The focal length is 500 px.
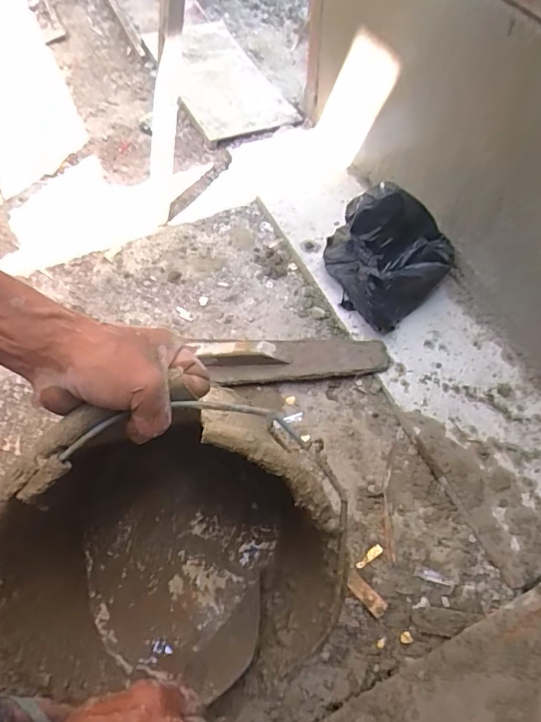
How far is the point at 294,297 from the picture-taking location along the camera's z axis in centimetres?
123.1

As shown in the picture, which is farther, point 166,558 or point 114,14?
point 114,14

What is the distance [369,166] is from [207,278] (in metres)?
0.554

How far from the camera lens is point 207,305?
121.2 centimetres

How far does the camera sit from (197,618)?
0.501m

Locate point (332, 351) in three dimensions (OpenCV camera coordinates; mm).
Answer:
(135, -20, 1096)

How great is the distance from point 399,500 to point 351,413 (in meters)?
0.200

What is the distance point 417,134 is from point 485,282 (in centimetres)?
40.4

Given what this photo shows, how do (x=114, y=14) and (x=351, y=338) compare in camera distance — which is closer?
(x=351, y=338)

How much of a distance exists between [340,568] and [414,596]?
0.558 metres

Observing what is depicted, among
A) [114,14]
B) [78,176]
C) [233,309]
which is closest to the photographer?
[233,309]

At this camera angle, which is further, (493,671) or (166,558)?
(493,671)

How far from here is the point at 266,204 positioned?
63.30 inches

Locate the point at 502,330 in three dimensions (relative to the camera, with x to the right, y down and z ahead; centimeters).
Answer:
(52.1, -6.9, 112.7)

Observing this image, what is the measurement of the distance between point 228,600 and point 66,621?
0.509 ft

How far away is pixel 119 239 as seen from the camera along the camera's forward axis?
5.337 feet

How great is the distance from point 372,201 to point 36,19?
1858 mm

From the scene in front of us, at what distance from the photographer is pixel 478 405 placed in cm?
103.9

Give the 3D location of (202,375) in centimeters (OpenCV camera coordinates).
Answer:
(-5.5, 1.2, 40.5)

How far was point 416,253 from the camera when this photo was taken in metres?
1.106

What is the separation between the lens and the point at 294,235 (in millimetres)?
1324

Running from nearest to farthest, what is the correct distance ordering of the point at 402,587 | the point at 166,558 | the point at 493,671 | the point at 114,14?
the point at 166,558
the point at 493,671
the point at 402,587
the point at 114,14

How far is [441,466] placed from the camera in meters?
0.962
